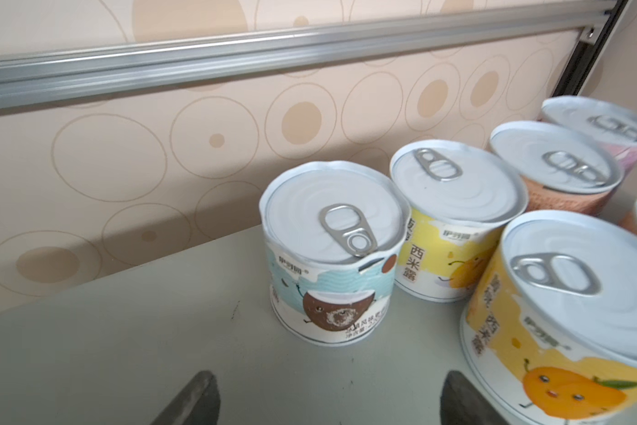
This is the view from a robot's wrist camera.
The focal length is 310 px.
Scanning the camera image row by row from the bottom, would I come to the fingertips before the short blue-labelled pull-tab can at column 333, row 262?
yes
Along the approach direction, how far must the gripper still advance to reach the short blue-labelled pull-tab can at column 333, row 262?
4.6 centimeters
